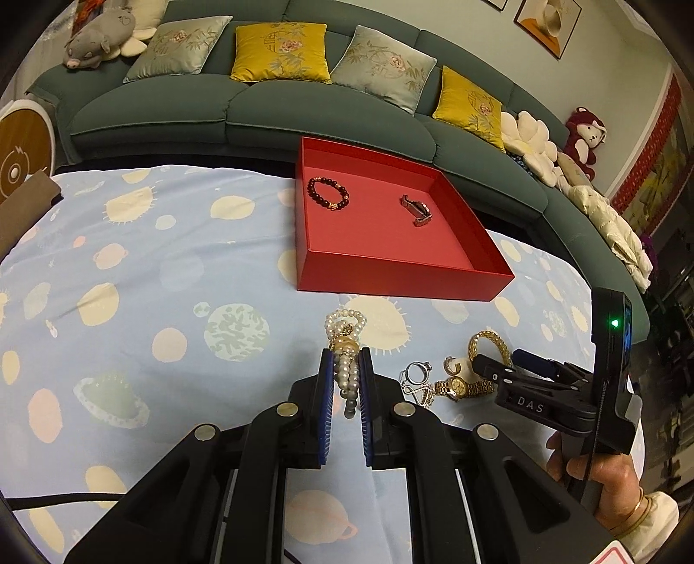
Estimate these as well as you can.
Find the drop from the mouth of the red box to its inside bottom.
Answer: 4.7 centimeters
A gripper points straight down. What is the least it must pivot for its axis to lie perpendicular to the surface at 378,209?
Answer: 0°
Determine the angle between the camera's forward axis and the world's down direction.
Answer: 43°
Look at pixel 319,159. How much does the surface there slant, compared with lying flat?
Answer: 86°
